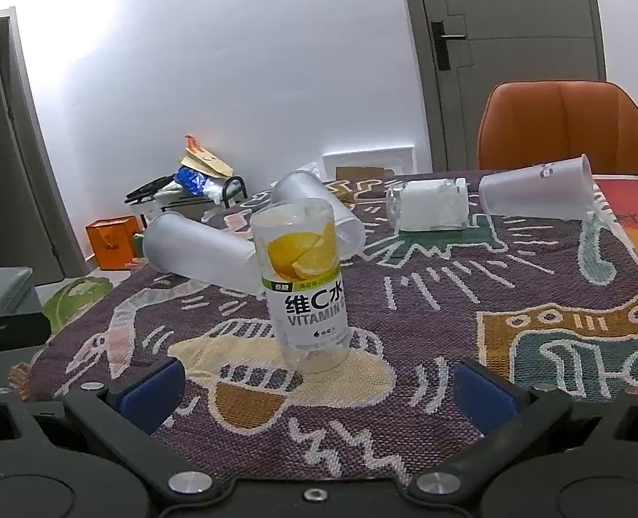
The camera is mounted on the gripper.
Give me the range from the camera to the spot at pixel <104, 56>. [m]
2.086
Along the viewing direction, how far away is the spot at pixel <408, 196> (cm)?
50.7
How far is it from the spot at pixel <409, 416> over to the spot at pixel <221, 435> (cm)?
13.5
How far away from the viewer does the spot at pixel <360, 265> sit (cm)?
48.4
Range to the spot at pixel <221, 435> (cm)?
28.4
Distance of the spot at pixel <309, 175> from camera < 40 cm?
No
